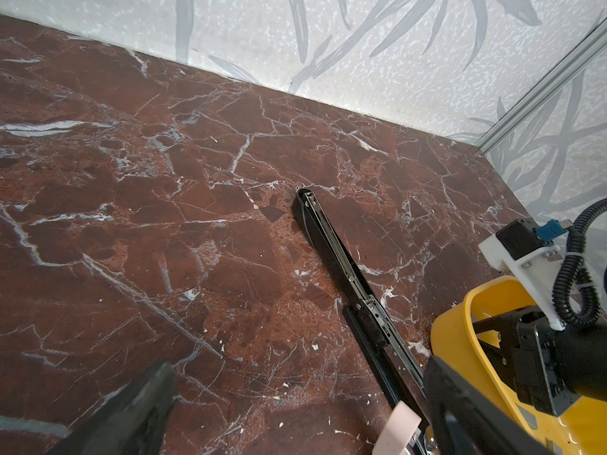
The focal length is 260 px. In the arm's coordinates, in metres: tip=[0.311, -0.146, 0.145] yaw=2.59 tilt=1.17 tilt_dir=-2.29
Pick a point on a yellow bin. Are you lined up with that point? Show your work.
Yellow bin: at (596, 429)
Going straight down, the gripper lands at: (229, 411)
Offset right in the picture ≈ 0.393 m
Offset up in the picture ≈ -0.009 m
Picture right, in the arm's axes = (cos(yaw), sin(yaw)) = (cos(2.59), sin(2.59)) = (-0.852, 0.524)
Picture up, in the arm's axes = (-sin(yaw), cos(yaw)) = (-0.524, -0.852)
Move = offset right × picture right + offset up × picture up = 0.393 × (-0.852, 0.524) + (-0.009) × (-0.524, -0.852) = (-0.330, 0.214) m
Target = tip + move = (0.311, -0.146) + (-0.330, 0.214) = (-0.019, 0.068) m
Length of the move = √((-0.330)² + 0.214²) = 0.393 m
Lined up (within 0.02 m)? 0.393 ≥ 0.02, so no
